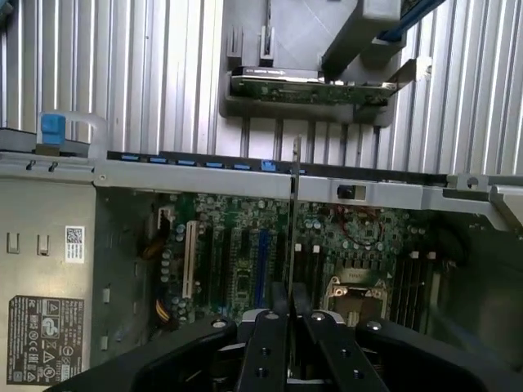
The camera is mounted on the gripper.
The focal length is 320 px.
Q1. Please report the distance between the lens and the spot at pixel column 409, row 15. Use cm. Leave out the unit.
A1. 29.6

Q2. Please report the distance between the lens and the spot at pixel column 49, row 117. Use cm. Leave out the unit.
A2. 21.3

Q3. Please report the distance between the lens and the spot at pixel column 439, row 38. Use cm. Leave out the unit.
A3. 38.3

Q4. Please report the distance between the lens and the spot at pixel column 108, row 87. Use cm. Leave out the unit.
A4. 36.6

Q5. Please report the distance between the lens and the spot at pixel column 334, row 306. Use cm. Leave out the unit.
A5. 37.8

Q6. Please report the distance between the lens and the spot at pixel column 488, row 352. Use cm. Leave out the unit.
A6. 29.5

